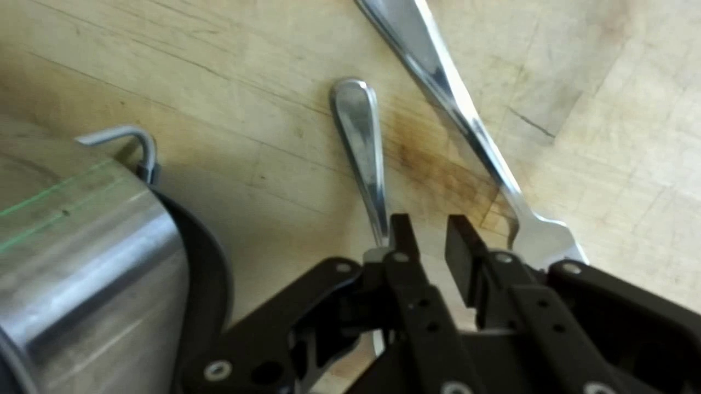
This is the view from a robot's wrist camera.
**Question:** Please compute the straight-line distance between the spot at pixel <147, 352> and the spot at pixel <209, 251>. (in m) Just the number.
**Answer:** 0.040

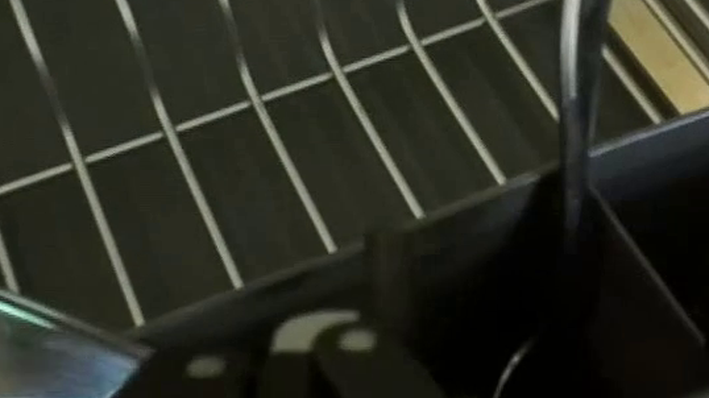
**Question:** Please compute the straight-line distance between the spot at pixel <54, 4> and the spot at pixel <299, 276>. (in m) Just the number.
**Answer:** 0.218

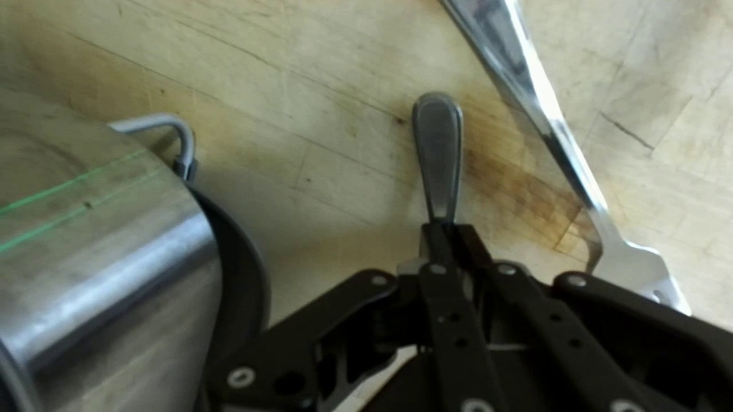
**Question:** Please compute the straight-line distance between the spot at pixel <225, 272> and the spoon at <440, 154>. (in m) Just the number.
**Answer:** 0.090

